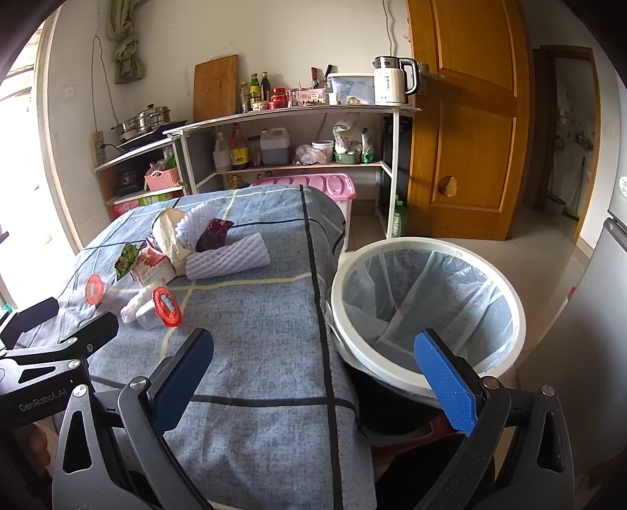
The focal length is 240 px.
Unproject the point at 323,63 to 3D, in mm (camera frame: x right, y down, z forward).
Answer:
(68, -1172, 1055)

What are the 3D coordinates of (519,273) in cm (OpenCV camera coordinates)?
(118.4, 5.4, 100.1)

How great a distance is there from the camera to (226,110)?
1.165 metres

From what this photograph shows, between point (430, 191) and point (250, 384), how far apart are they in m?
1.298

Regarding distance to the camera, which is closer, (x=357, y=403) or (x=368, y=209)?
(x=357, y=403)

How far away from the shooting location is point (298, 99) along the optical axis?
1.114 metres

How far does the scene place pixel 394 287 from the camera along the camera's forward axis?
1.219 ft

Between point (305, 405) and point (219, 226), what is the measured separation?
26.9 centimetres

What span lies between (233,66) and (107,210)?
1.223 m

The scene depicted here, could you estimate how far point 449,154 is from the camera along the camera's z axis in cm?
101.9

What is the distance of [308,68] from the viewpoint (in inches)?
42.25

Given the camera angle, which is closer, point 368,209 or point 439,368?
point 439,368

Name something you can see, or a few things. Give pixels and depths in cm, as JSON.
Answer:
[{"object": "wooden door", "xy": [466, 118], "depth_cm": 88.0}, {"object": "white bin", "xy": [426, 310], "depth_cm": 36.1}, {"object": "pink lidded box", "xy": [337, 186], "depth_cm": 113.2}]

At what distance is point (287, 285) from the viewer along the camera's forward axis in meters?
0.281

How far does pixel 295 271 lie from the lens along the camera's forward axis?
30.1cm

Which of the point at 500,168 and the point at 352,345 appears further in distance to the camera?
the point at 500,168

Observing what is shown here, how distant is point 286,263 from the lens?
1.028ft

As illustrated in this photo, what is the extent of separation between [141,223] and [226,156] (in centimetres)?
94.1
